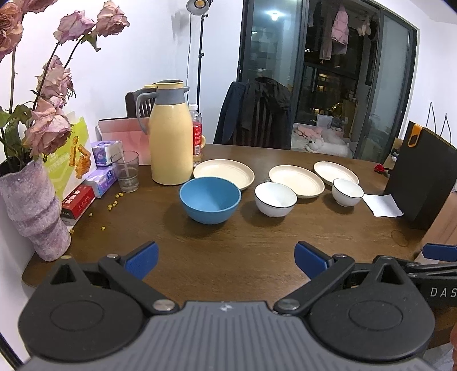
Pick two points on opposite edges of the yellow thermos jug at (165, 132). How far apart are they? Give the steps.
Physical size ≈ 13.8 cm
Edges: (146, 135), (193, 130)
Size in pixels = sqrt((193 - 146)^2 + (135 - 130)^2) = 47 px
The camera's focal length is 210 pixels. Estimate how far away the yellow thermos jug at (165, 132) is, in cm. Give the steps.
Depth = focal length * physical size / size in pixels = 210 * 13.8 / 47 = 61.7 cm
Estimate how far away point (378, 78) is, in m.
1.928
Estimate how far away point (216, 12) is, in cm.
143.5
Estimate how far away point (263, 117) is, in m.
1.501
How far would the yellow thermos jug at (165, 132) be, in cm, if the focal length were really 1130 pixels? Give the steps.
Depth = focal length * physical size / size in pixels = 1130 * 13.8 / 47 = 331.8 cm
